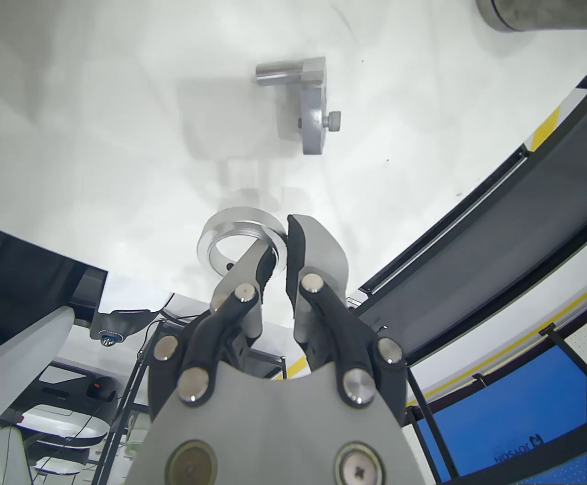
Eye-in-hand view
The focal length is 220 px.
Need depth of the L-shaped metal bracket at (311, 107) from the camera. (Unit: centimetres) 10.0
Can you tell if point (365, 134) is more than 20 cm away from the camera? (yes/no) No
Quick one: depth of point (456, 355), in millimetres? 1517
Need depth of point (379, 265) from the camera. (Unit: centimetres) 19.9
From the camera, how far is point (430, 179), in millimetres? 150
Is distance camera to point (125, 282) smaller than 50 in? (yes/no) Yes
